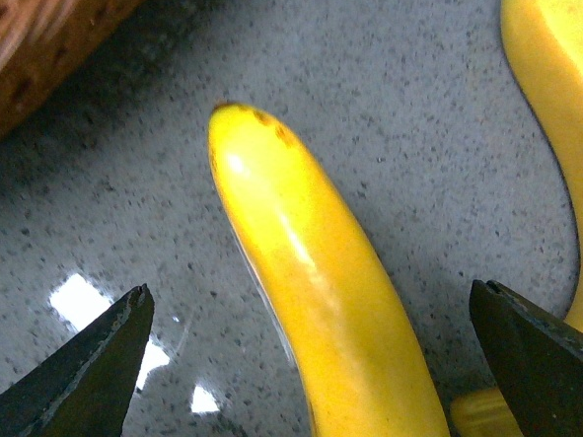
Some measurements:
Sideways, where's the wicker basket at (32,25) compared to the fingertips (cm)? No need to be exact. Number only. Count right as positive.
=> -7
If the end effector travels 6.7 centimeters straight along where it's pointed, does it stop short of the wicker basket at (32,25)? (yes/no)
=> No
